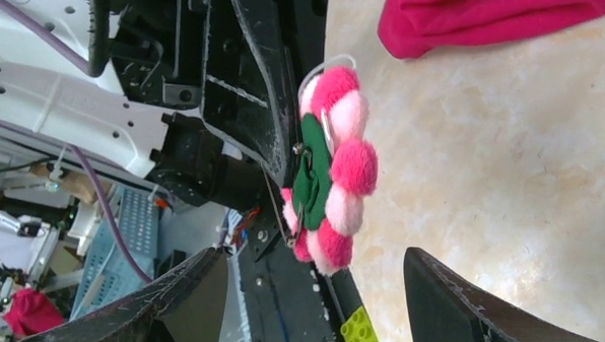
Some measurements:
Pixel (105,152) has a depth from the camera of 18.1 inches.
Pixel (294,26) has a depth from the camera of 7.4 inches.
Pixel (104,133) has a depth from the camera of 17.6 inches.
